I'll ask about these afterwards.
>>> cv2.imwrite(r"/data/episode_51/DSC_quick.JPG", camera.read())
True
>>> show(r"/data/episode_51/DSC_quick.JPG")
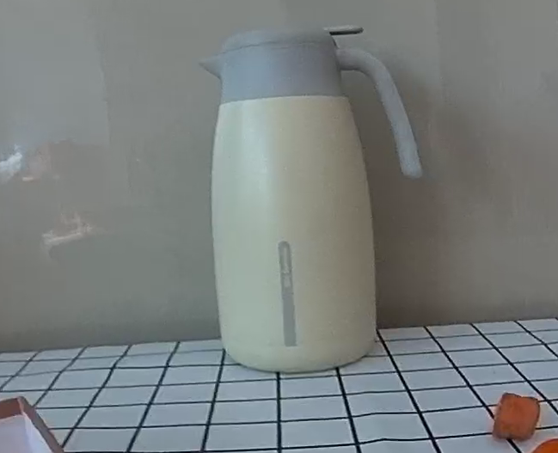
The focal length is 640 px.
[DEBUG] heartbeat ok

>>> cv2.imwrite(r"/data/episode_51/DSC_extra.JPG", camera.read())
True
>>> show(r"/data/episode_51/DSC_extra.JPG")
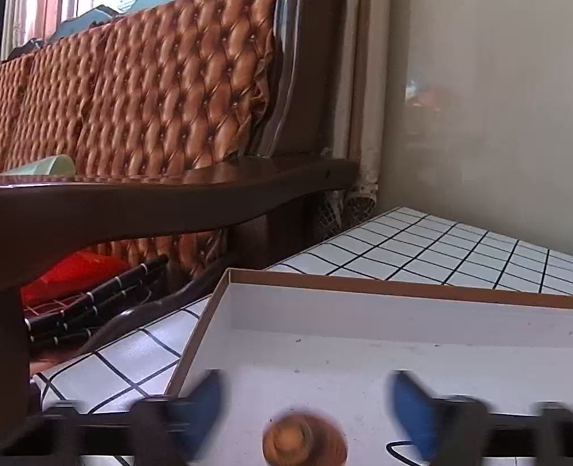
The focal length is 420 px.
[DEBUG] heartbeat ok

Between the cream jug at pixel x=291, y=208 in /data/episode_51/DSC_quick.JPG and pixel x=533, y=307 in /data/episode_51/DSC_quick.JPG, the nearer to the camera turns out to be the cream jug at pixel x=291, y=208 in /data/episode_51/DSC_quick.JPG.
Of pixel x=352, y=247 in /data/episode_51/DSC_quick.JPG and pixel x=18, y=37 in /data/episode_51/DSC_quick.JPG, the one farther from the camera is pixel x=18, y=37 in /data/episode_51/DSC_quick.JPG.
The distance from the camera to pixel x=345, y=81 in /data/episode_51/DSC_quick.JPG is 577 mm.
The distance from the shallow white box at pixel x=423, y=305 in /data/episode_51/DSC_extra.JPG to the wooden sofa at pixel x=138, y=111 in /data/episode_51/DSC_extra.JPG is 603 mm.
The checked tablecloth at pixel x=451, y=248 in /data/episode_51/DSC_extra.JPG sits 484 mm from the camera.
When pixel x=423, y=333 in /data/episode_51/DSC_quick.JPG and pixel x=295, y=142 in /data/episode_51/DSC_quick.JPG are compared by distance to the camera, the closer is pixel x=295, y=142 in /data/episode_51/DSC_quick.JPG.
